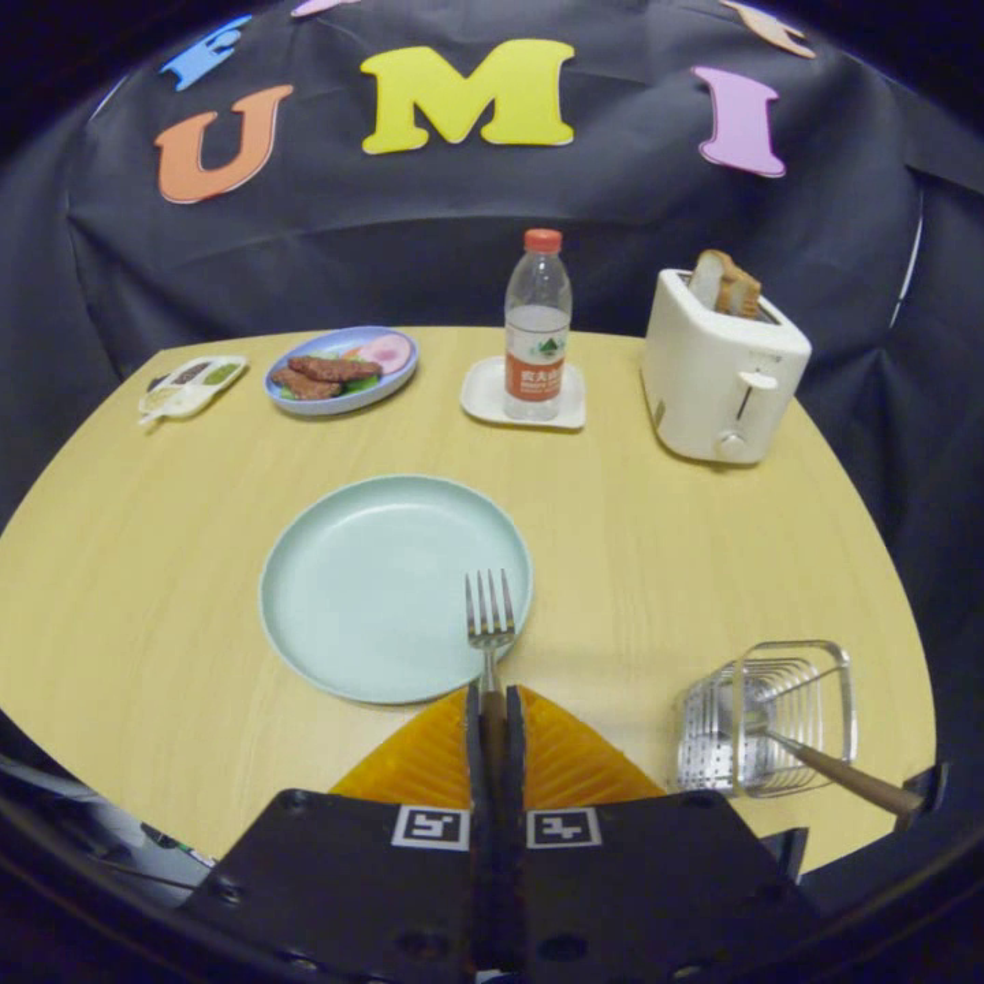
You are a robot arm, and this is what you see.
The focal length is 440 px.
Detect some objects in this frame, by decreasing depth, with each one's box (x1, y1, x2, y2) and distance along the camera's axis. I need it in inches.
1. blue oval plate: [264, 325, 420, 417]; 23.0 in
2. plastic water bottle: [504, 228, 571, 421]; 14.3 in
3. white toaster: [641, 269, 812, 465]; 13.8 in
4. blue oval plate: [260, 476, 533, 704]; 12.6 in
5. metal wire basket: [672, 640, 857, 798]; 9.9 in

